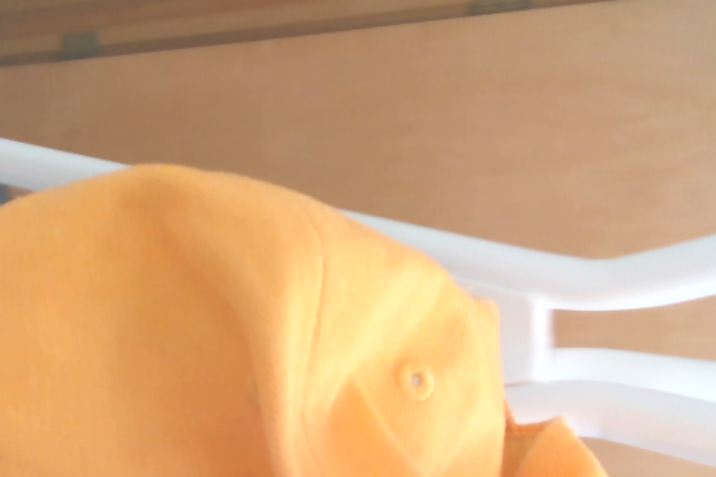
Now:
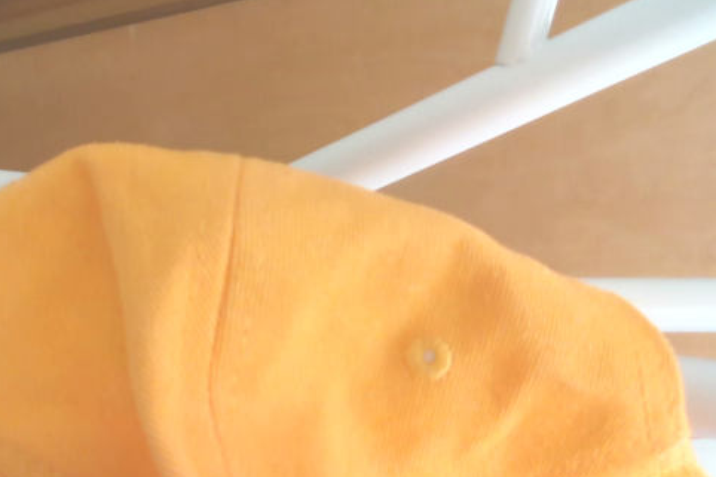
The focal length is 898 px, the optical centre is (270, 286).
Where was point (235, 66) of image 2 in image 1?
[363, 90]
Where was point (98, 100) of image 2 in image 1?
[222, 109]
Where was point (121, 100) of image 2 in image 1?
[244, 111]
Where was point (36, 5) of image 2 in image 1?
[173, 10]
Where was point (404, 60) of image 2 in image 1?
[538, 103]
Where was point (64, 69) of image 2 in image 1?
[193, 75]
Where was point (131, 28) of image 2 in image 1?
[265, 43]
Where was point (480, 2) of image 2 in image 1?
[625, 55]
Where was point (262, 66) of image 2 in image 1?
[390, 93]
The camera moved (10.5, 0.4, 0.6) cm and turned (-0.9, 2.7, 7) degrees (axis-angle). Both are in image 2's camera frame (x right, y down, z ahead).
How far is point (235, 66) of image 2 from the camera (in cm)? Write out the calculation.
Match in image 1: (363, 90)
Lens distortion: small
With the camera's turn undone = (363, 90) rotated by (0.9, -2.7, -7) degrees = (295, 69)
Disparity in x = 295 − 235 = 60 px
Pixels from centre = 295 − 270 = 25 px
Depth = (focal length × move right − pixels from centre × move ahead) ÷ disparity = (898 × 10.5 − 25 × 0.6) ÷ 60 = (9429 − 15) ÷ 60 = 9414 ÷ 60 = 156.9 cm
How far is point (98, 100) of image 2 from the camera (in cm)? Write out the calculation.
Match in image 1: (222, 109)
Lens distortion: small
With the camera's turn undone = (222, 109) rotated by (0.9, -2.7, -7) degrees = (157, 103)
Disparity in x = 157 − 98 = 59 px
Pixels from centre = 157 − 270 = -113 px
Depth = (focal length × move right − pixels from centre × move ahead) ÷ disparity = (898 × 10.5 − (-113) × 0.6) ÷ 59 = (9429 − (-67.8)) ÷ 59 = 9496.8 ÷ 59 = 161.0 cm
